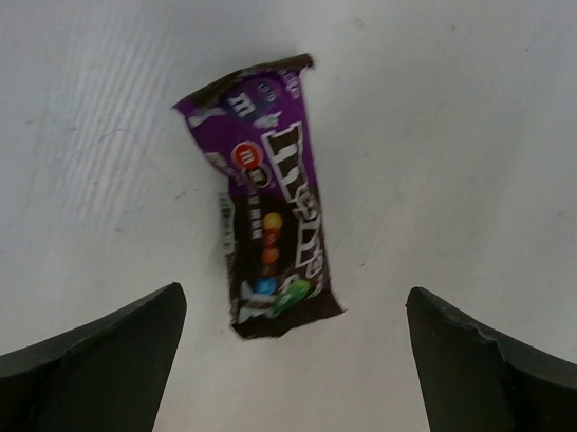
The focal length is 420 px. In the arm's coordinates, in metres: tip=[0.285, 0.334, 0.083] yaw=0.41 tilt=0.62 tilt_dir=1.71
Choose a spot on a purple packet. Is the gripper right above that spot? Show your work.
Purple packet: pixel (246, 118)
Where the gripper would land: (283, 264)
Offset right in the image ≈ -0.014 m
Offset up in the image ≈ 0.061 m
Image right, in the arm's axes = (cos(yaw), sin(yaw)) = (cos(0.41), sin(0.41)) = (0.917, 0.399)
Image up, in the arm's axes = (-sin(yaw), cos(yaw)) = (-0.399, 0.917)
Move = offset right × image right + offset up × image up = -0.014 × (0.917, 0.399) + 0.061 × (-0.399, 0.917) = (-0.037, 0.050) m
Target = tip + move = (0.285, 0.334) + (-0.037, 0.050) = (0.248, 0.384) m
Length of the move = √((-0.037)² + 0.050²) = 0.062 m
Lined up (within 0.02 m)? 0.062 ≥ 0.02, so no
